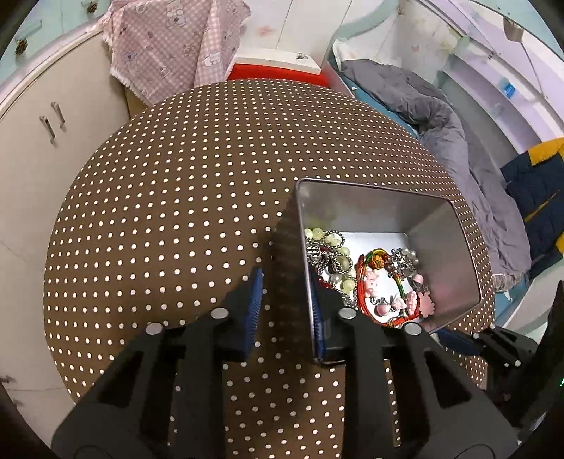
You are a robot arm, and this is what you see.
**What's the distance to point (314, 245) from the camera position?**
0.161 m

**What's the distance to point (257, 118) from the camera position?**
0.239 m

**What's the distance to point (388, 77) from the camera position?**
1.070 m

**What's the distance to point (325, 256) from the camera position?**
0.162 m

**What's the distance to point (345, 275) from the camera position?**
0.160 m

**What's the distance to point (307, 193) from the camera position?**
0.126 m

